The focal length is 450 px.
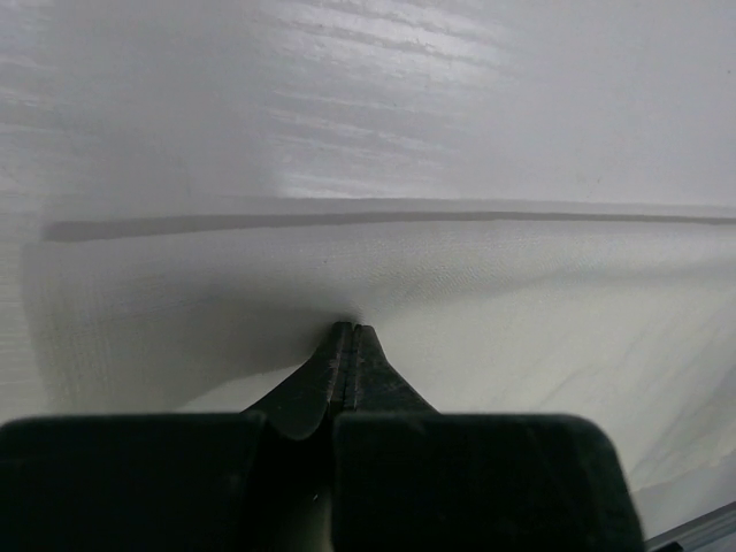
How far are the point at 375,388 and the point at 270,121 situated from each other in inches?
2.63

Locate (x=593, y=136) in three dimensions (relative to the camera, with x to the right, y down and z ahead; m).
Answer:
(0.075, -0.049, 0.151)

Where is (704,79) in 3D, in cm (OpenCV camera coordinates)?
(11.9, -7.2, 15.9)

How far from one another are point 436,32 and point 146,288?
3.83 inches

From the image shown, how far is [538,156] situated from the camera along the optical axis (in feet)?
0.478

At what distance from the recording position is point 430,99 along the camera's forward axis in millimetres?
120

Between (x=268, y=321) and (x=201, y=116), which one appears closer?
(x=201, y=116)

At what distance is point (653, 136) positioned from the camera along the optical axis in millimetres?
164

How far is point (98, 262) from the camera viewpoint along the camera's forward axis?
0.106 meters

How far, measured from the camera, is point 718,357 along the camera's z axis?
11.76 inches

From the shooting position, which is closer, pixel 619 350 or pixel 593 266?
pixel 593 266

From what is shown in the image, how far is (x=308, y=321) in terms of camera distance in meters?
0.141

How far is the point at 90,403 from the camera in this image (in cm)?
12.2

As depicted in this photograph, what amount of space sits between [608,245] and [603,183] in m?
0.033

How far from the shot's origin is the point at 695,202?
196 millimetres

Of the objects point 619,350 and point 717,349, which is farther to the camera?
point 717,349

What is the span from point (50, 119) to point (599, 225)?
17.9 cm

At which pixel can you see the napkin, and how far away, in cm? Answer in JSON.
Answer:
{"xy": [483, 299], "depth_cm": 17.4}
